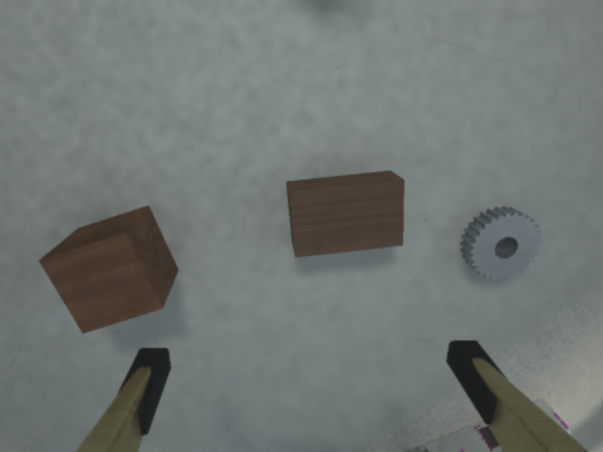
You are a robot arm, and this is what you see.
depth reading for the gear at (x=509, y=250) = 9.0 inches
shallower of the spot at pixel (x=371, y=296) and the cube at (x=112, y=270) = the cube at (x=112, y=270)
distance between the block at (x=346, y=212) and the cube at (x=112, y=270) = 4.4 inches
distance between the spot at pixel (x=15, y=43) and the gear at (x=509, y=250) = 10.7 inches
